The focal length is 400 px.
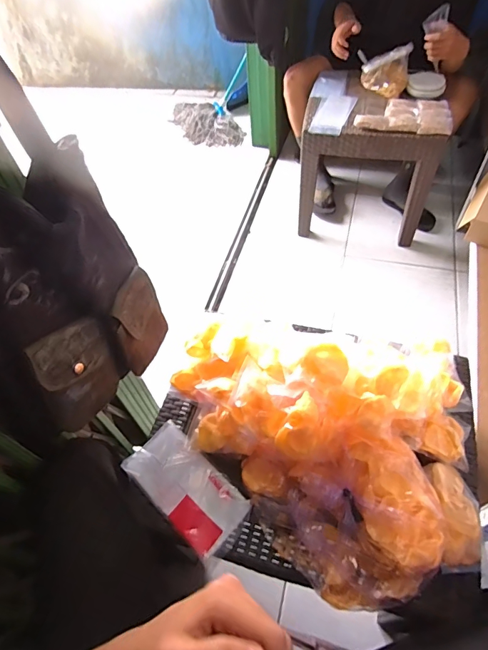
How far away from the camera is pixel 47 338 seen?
522mm

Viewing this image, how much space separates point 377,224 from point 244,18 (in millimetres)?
884

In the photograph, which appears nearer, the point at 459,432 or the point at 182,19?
the point at 459,432

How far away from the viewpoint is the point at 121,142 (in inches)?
87.25

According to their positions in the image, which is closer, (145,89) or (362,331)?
(362,331)

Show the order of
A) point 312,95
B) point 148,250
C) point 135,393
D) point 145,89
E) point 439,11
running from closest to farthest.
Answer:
point 135,393
point 439,11
point 312,95
point 148,250
point 145,89

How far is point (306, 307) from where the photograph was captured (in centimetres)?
139.4

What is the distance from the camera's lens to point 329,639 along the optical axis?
883 millimetres

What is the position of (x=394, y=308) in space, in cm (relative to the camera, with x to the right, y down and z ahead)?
(51.0, -5.7, 137.3)

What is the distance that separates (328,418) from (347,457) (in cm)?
6.2

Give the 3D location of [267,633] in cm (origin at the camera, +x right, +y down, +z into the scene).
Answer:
(1.5, 19.3, 25.3)

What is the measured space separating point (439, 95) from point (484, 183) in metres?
0.345

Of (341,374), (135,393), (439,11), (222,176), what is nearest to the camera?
(341,374)

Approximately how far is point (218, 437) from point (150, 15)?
233.9cm

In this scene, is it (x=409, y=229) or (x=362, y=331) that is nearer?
(x=362, y=331)

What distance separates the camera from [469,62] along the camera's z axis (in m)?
1.620

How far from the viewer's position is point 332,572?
0.552 m

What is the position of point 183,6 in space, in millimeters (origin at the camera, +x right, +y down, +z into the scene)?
(-306, -1598, 2030)

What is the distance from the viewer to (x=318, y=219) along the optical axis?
167.8cm

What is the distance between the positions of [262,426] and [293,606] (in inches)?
22.87

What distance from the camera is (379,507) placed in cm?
55.0

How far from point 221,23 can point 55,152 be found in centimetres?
128.4

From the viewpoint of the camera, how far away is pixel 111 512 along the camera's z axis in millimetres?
583
